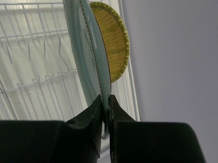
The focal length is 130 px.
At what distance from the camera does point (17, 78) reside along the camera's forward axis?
1.018 feet

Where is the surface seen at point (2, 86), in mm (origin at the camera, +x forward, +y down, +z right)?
(299, 13, -247)

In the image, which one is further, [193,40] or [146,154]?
[193,40]

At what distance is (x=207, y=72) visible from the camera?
267 millimetres

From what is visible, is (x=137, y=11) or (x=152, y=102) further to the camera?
(x=152, y=102)

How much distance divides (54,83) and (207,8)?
36.9 cm

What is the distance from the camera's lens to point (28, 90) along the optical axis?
1.071ft

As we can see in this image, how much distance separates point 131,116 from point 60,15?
41.0 centimetres

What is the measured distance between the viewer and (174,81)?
1.126 feet

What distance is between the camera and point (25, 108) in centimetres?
32.9

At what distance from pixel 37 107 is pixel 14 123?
1.163ft

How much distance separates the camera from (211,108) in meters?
0.284

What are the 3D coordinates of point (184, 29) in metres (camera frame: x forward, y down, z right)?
(0.280, -0.110, 0.153)

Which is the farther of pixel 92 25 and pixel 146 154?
pixel 92 25

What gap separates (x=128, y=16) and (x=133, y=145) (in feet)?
1.433

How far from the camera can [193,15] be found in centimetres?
25.6

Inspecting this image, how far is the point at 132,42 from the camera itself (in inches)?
17.09
